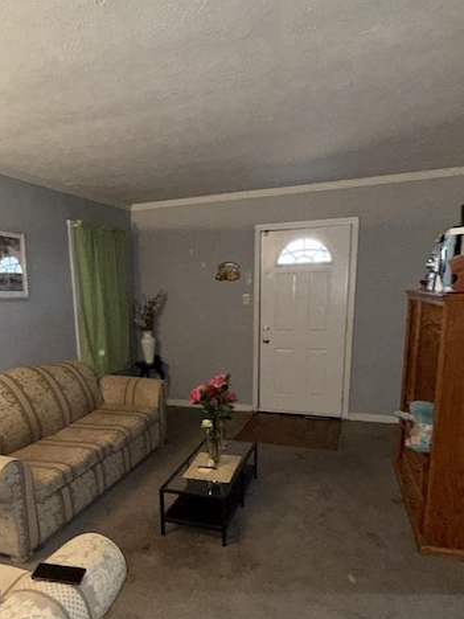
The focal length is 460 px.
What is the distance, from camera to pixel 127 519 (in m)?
2.62

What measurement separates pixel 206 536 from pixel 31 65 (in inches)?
95.8

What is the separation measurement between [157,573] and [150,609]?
26 cm

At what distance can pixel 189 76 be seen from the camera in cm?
219

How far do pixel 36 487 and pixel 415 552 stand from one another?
2065mm

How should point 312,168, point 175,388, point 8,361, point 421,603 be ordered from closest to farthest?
1. point 421,603
2. point 8,361
3. point 312,168
4. point 175,388

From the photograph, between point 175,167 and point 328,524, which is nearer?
point 328,524

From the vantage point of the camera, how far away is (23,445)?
2.80 meters

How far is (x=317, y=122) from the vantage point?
2.97 meters

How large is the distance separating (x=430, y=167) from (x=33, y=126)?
3.21 meters

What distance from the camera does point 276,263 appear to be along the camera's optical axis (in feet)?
16.2

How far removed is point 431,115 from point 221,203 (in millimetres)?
2357

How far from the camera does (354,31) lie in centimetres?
194

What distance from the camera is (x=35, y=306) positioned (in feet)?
12.0

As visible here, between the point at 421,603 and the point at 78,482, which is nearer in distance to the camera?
the point at 421,603

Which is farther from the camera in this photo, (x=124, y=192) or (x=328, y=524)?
(x=124, y=192)

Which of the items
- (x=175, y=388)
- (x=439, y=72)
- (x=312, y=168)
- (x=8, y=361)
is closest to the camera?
(x=439, y=72)

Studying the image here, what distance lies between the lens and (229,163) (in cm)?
379

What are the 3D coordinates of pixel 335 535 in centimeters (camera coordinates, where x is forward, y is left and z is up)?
(256, -59, -131)

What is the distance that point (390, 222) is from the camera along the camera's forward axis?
4633 millimetres

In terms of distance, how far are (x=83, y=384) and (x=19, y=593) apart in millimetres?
2608

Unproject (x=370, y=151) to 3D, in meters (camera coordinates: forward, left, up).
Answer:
(3.70, -0.94, 1.06)

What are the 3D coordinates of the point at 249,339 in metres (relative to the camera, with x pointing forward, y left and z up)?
(5.05, -0.15, -0.37)
